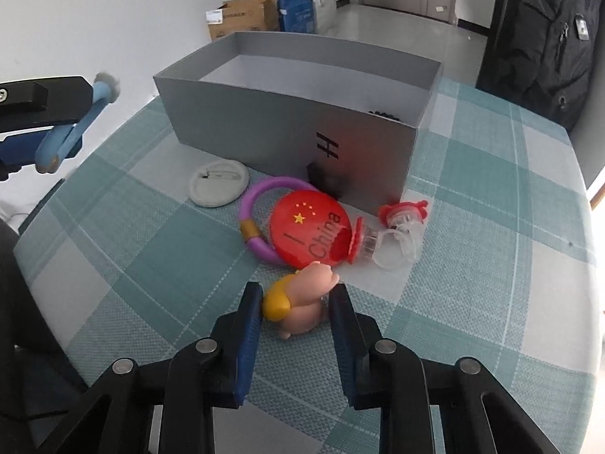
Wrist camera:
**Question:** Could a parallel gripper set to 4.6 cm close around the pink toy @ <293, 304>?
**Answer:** Yes.

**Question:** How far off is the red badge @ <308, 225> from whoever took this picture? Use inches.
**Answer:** That's 5.4 in.

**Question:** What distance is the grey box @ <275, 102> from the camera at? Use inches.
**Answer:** Around 5.2 in.

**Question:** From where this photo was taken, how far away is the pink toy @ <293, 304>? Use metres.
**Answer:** 0.108 m.

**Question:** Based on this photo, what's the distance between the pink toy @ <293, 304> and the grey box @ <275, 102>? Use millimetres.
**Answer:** Roughly 94 mm.

